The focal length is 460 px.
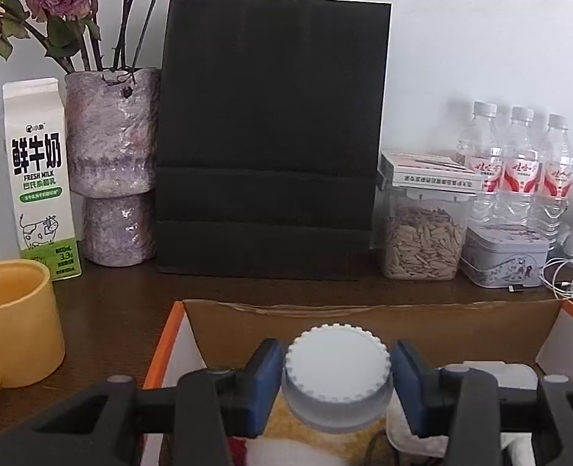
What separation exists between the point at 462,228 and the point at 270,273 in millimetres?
241

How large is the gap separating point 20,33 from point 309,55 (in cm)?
33.6

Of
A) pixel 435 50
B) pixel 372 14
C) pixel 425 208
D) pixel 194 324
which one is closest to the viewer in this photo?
pixel 194 324

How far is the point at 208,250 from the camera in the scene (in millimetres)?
539

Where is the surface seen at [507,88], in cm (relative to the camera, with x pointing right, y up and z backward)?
(31.6, 21.4, -58.1)

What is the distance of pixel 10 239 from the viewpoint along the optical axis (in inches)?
25.59

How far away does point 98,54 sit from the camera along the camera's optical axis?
453 mm

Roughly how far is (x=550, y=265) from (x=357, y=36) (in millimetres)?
419

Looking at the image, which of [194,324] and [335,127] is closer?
[194,324]

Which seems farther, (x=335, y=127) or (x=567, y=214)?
(x=567, y=214)

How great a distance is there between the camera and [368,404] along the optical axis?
0.398ft

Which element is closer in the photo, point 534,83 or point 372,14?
point 372,14

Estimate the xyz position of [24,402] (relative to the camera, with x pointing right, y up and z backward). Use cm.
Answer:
(-21.3, -13.2, -30.2)

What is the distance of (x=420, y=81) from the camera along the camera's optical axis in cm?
58.3

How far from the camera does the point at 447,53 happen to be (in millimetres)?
568

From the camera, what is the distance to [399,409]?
8.38 inches

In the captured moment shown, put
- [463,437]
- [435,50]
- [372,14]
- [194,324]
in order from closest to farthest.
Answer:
[463,437] < [194,324] < [372,14] < [435,50]

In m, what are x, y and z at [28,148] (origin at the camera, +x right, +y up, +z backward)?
(-0.288, 0.092, -0.439)

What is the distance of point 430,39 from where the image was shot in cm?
56.3

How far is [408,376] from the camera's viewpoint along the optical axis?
0.11 metres

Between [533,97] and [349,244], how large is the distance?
366 mm

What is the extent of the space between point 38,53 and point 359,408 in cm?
66.1

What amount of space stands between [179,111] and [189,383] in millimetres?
446
